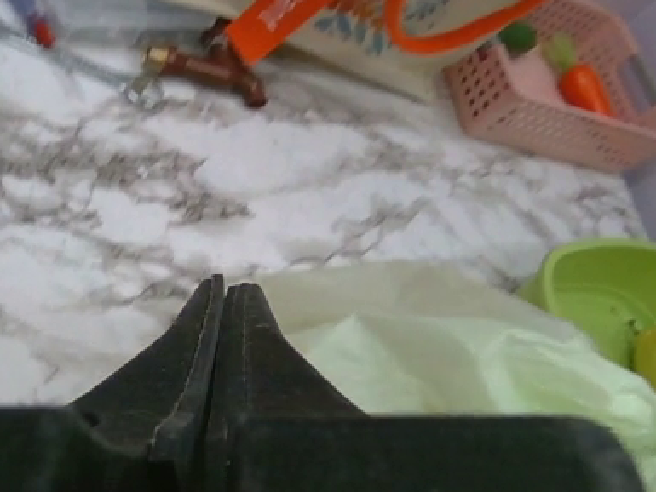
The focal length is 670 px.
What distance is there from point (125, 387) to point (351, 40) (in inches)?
23.41

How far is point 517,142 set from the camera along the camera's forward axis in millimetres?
753

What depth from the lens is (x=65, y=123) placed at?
452 millimetres

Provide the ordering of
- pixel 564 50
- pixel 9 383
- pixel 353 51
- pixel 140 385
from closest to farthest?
pixel 140 385 → pixel 9 383 → pixel 353 51 → pixel 564 50

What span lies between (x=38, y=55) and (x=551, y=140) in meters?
0.55

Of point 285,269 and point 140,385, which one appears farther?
point 285,269

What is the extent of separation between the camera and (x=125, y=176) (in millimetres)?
462

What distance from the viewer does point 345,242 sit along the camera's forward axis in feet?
1.82

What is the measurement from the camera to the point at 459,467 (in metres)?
0.03

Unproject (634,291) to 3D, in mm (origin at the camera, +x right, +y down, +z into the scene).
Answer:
(314, 47, 721)

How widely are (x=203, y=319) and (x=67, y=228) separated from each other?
0.34 m

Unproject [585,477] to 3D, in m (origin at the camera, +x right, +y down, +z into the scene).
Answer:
(0.012, 0.011, 0.033)

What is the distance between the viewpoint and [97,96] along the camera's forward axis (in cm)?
47.8

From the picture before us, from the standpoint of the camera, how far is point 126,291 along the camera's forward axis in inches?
16.71

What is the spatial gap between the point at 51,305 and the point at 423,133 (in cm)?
42.3

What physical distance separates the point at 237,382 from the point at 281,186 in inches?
18.03

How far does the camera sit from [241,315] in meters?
0.12

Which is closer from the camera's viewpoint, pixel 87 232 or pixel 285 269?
pixel 87 232

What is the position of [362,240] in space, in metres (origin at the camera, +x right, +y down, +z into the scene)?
(0.027, -0.005, 0.569)

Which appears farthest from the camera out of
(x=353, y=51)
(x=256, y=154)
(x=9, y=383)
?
(x=353, y=51)

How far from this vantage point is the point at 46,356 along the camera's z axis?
37.8cm

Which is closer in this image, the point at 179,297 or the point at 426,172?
the point at 179,297

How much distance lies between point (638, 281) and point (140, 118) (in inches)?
20.59
